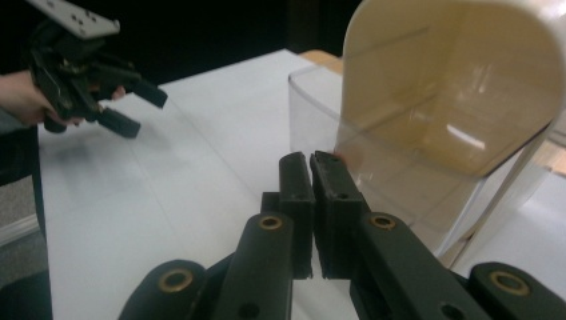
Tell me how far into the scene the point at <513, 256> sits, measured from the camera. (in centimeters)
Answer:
25.8
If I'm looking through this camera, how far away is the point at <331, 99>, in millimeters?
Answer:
230
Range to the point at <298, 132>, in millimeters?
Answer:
193
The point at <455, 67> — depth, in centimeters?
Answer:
28.6
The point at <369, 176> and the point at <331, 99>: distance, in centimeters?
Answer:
9.8
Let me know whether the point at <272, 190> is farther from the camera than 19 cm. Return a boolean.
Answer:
true
